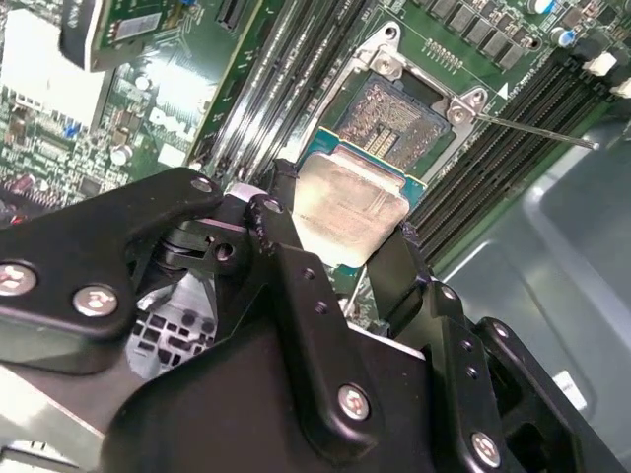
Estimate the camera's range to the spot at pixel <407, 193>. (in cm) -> Its depth is about 14.5 centimeters.
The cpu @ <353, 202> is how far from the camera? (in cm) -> I'd say 14.2 centimeters.
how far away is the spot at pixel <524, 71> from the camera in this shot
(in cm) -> Its depth is about 19.1 centimeters.
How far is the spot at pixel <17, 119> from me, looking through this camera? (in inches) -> It's roughly 8.2 inches from the lens.
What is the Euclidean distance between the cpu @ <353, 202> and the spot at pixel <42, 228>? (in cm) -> It comes to 9.7 centimeters.
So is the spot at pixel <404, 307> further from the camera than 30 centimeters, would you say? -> No
